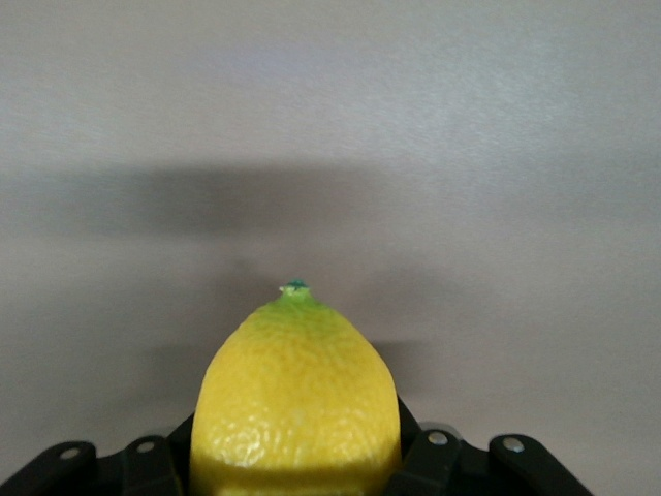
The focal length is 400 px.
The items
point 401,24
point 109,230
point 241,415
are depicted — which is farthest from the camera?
point 109,230

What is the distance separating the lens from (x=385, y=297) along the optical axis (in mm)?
179

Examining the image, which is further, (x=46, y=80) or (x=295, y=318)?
(x=46, y=80)

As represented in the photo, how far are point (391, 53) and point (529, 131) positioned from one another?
64 mm

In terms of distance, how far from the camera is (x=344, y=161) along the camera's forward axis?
166 mm

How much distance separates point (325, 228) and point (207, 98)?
72 mm

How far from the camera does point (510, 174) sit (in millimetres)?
167

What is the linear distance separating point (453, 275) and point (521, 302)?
34 mm

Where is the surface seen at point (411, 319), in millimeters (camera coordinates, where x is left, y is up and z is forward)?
(-36, -32, 182)

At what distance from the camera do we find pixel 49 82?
0.526ft

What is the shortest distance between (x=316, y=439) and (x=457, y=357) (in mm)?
112

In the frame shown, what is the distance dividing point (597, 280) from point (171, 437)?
18.1 cm

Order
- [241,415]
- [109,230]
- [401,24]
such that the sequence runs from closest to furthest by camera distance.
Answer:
[241,415], [401,24], [109,230]

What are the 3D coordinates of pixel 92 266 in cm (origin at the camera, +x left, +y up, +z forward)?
(10.8, -0.7, 17.8)

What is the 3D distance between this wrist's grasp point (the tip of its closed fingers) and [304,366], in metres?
0.069

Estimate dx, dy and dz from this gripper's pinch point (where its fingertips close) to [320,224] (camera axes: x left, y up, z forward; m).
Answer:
(-0.006, 0.070, 0.009)

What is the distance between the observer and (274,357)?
0.103 metres

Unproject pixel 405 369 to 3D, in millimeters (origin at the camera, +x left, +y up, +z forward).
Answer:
(-34, -56, 187)

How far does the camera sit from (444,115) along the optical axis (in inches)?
6.36

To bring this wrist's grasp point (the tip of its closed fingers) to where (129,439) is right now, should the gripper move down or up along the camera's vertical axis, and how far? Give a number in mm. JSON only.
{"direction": "down", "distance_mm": 36}

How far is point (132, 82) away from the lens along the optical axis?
0.160 m

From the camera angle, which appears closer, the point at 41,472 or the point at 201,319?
the point at 41,472

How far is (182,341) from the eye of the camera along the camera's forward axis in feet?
0.610

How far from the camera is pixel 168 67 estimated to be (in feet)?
0.521

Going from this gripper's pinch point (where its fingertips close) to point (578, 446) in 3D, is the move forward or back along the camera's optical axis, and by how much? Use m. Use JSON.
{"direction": "forward", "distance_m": 0.033}

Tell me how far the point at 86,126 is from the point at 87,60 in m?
0.026
